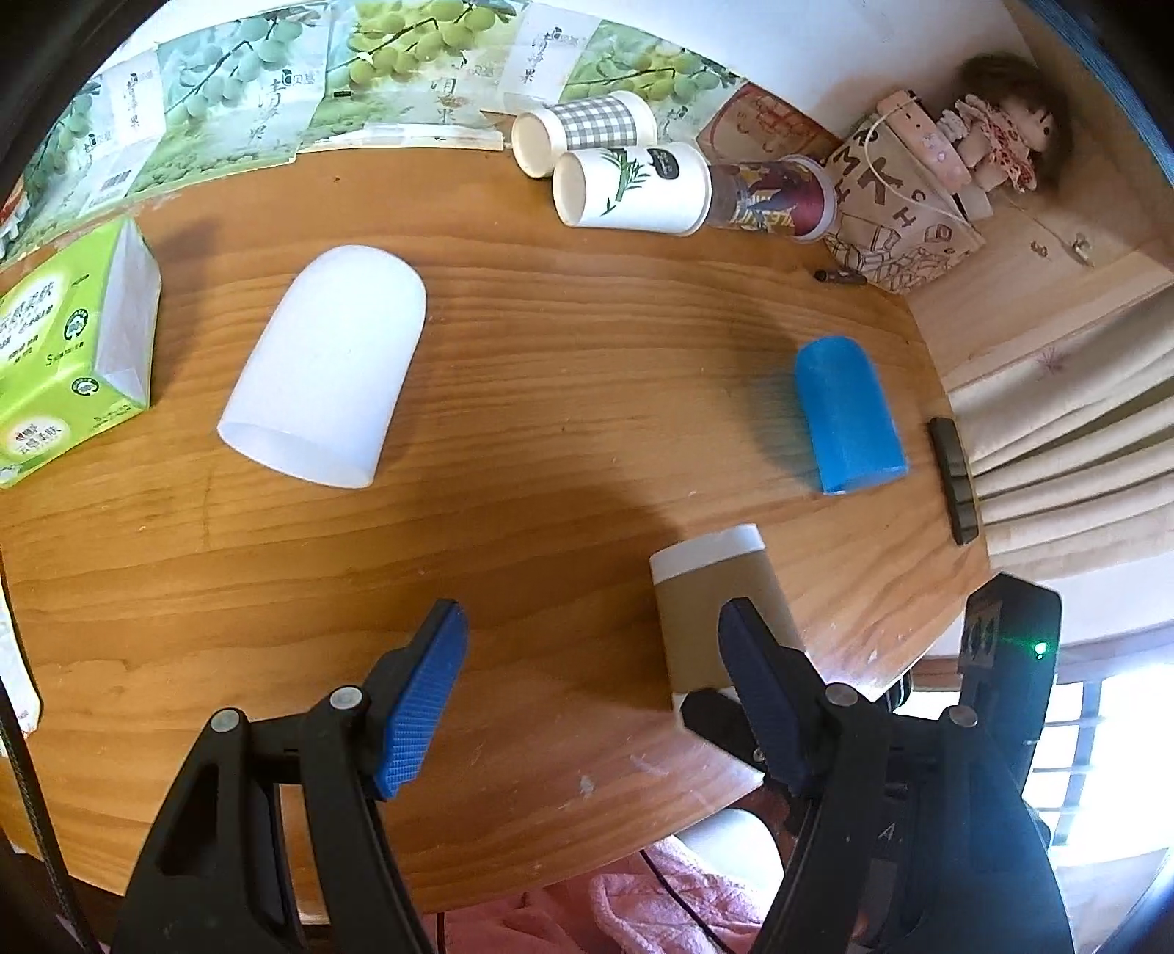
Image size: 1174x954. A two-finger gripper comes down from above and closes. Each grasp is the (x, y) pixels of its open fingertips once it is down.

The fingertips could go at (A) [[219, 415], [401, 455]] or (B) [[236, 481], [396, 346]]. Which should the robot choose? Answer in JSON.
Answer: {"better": "A", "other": "finger_hits_object"}

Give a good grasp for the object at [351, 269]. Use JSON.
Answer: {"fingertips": [[252, 346], [426, 391]]}

